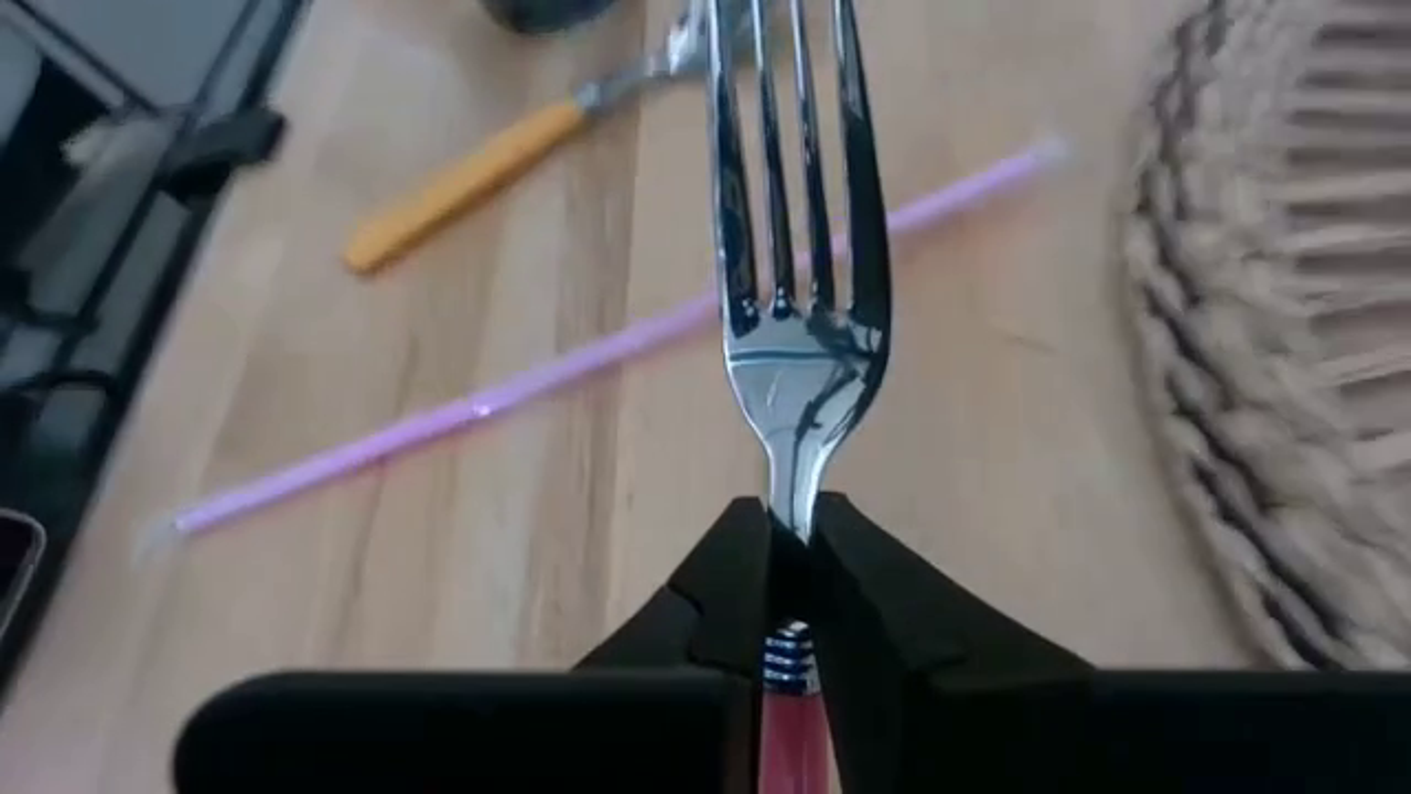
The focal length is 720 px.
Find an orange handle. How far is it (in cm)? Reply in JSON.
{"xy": [468, 184], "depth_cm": 24.1}
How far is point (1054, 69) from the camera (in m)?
0.202
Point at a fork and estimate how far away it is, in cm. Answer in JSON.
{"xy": [805, 349], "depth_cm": 10.3}
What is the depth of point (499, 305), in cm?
21.9
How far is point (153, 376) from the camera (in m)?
0.250
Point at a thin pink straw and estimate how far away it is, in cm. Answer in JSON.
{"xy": [1010, 173], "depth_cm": 18.8}
